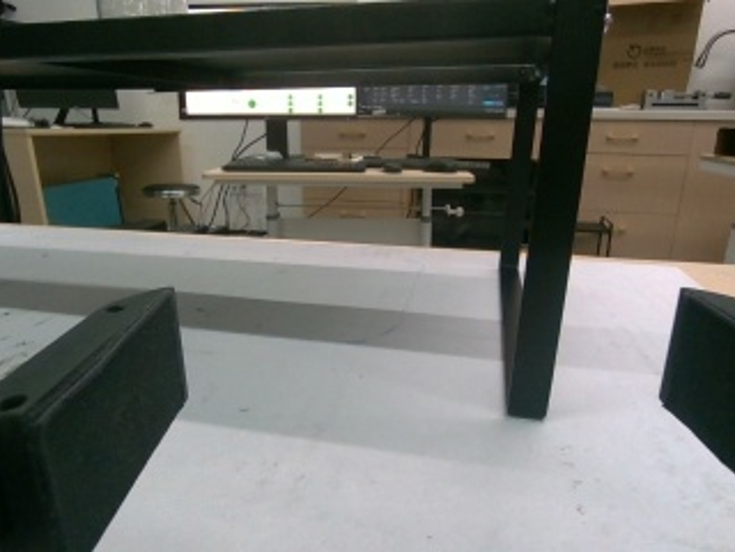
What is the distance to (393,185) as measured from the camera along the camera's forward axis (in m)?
1.452

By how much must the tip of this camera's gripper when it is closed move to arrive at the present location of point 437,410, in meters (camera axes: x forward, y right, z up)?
(0.089, 0.018, -0.048)

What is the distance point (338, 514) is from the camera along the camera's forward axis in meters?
0.149

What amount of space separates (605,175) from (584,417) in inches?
93.74

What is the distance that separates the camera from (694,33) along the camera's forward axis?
2205 millimetres

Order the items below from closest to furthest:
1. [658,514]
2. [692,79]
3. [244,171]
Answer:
[658,514] → [244,171] → [692,79]

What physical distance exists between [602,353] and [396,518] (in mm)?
152

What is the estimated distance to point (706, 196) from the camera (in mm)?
2145

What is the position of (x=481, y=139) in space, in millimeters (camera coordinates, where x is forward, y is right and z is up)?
(2476, 565, 678)

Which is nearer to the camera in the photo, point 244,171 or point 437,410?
point 437,410

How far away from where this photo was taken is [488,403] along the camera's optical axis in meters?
0.205

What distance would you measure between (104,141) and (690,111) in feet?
11.666

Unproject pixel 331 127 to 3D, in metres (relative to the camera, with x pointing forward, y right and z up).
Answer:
(2.627, -0.185, 0.777)

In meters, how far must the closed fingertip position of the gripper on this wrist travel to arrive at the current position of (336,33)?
0.099

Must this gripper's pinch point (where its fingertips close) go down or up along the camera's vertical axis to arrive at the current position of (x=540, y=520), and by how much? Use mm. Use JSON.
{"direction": "down", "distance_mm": 65}

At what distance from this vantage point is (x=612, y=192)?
7.516 feet

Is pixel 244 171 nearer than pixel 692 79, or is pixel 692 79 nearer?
pixel 244 171

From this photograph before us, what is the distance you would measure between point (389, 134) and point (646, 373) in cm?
239.4

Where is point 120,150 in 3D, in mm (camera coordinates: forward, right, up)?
(3662, -1802, 915)

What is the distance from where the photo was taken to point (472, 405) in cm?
20.3

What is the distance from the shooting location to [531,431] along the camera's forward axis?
187 millimetres

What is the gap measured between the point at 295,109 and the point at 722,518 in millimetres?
1771

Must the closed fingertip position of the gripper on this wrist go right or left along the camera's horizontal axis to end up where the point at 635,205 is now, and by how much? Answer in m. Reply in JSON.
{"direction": "right", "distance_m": 1.213}

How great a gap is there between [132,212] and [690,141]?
3.570 metres

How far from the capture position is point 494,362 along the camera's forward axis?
0.241 metres

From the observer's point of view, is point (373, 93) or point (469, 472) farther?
point (373, 93)

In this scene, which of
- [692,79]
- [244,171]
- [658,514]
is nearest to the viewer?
[658,514]
